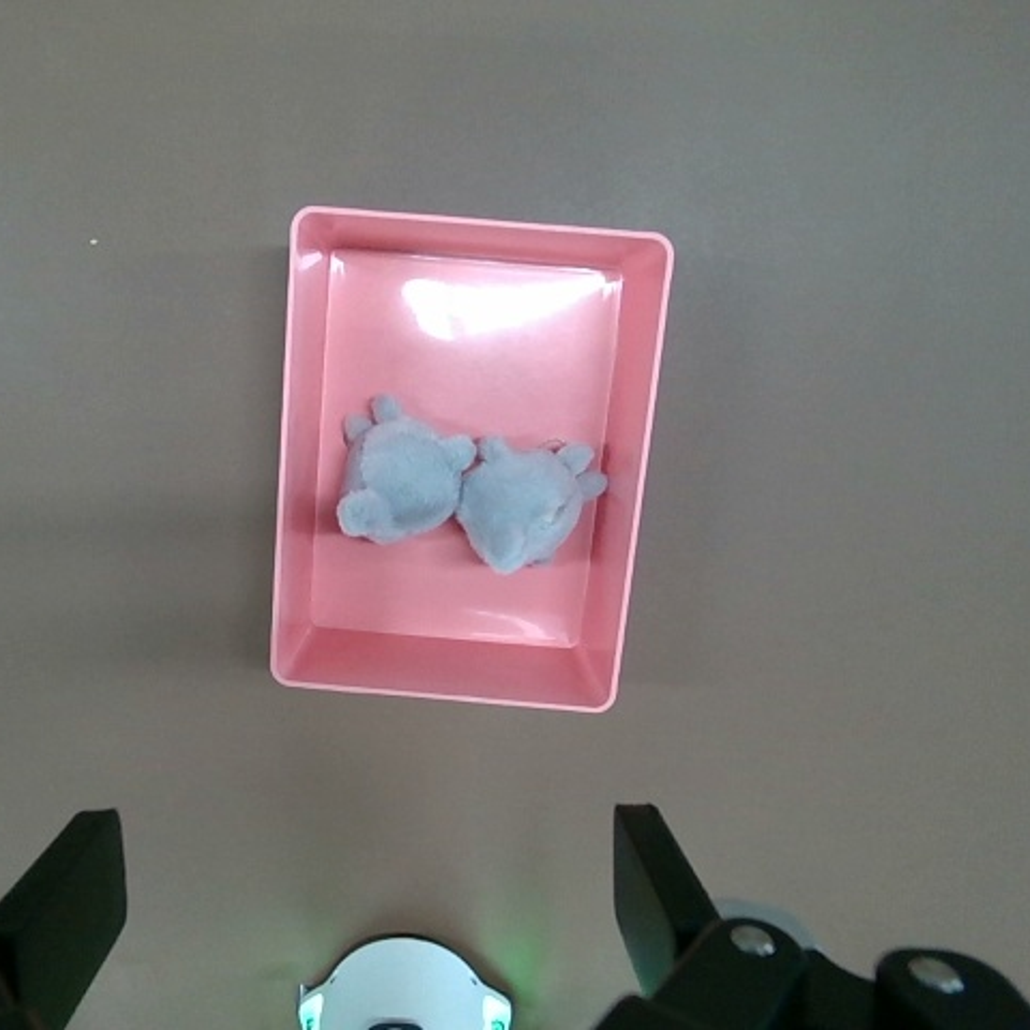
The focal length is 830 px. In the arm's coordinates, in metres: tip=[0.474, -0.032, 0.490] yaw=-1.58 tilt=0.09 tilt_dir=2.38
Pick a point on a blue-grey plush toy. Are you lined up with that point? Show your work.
Blue-grey plush toy: pixel (402, 488)
Where the gripper would land: (439, 491)
Gap right in the picture ≈ -0.026 m
Gap up in the picture ≈ 0.004 m
Picture right, in the arm's axes = (cos(yaw), sin(yaw)) = (cos(-1.58), sin(-1.58)) = (-0.009, -1.000)
Picture up, in the arm's axes = (-sin(yaw), cos(yaw)) = (1.000, -0.009)
Move = gap right × picture right + gap up × picture up = -0.026 × (-0.009, -1.000) + 0.004 × (1.000, -0.009) = (0.004, 0.026) m
Goal = tip + move = (0.474, -0.032) + (0.004, 0.026) = (0.478, -0.006) m
Length of the move = √(0.004² + 0.026²) = 0.026 m
Lined up (within 0.02 m)? 0.026 ≥ 0.02, so no
